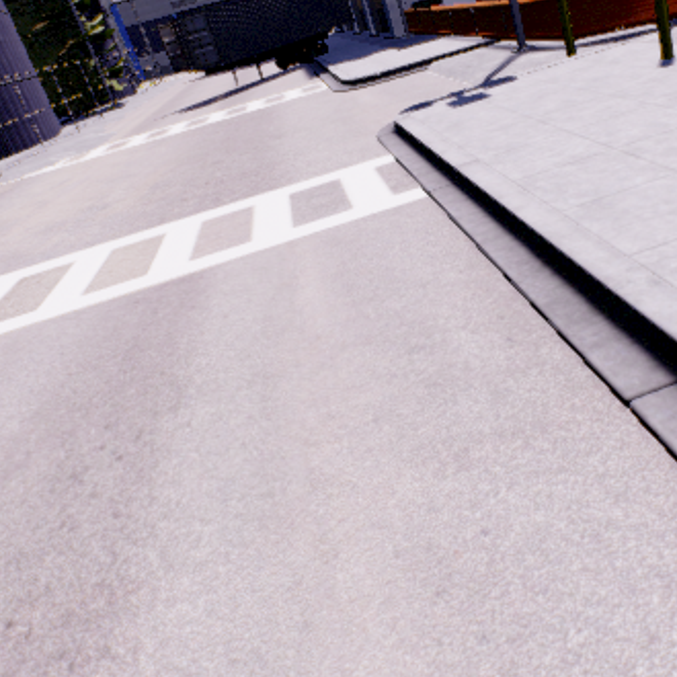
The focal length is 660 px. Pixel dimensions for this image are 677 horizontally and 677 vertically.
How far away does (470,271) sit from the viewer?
19.5 ft

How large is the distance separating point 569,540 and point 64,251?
10.2m

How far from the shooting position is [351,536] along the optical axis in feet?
12.1

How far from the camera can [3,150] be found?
29.3 metres

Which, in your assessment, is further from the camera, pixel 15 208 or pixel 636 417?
pixel 15 208

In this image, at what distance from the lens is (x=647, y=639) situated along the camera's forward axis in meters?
2.67

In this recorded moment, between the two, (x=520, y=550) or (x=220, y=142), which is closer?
(x=520, y=550)

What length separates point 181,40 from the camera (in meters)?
29.0

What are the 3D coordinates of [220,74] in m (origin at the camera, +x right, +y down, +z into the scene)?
(-8.50, -19.25, 46.51)

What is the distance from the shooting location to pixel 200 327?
22.3 ft

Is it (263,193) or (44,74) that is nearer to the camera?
(263,193)

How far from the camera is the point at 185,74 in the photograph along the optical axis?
62448mm

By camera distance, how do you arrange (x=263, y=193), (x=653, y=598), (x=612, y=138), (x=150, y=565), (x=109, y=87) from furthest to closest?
1. (x=109, y=87)
2. (x=263, y=193)
3. (x=612, y=138)
4. (x=150, y=565)
5. (x=653, y=598)

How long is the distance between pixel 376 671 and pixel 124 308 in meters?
5.88

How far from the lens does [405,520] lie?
3660 mm

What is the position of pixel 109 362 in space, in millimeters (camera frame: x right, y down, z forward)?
(-2142, 156, 6747)

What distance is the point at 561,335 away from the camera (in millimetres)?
4551

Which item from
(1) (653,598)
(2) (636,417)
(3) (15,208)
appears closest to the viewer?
(1) (653,598)

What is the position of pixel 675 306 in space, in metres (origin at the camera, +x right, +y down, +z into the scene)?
(2.12, -0.20, 3.92)

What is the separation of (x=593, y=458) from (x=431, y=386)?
1327 millimetres

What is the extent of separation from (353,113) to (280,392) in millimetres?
11867

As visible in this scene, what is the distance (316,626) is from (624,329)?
2.61m

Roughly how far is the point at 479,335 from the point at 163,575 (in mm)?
2562
